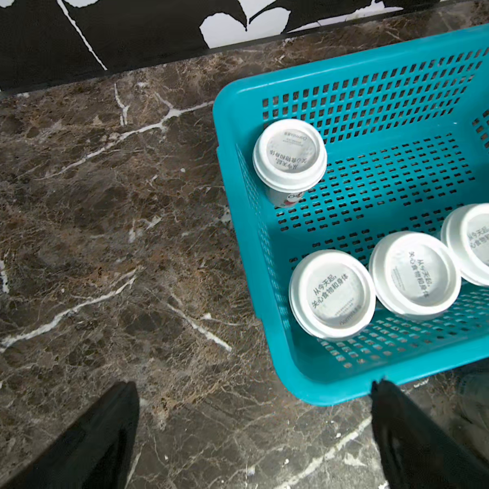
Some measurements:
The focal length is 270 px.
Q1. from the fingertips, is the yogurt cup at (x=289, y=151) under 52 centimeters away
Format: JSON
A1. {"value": true}

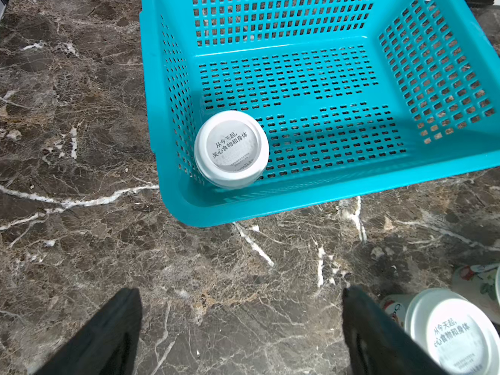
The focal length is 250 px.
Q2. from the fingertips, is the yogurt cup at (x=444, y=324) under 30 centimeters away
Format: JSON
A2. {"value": true}

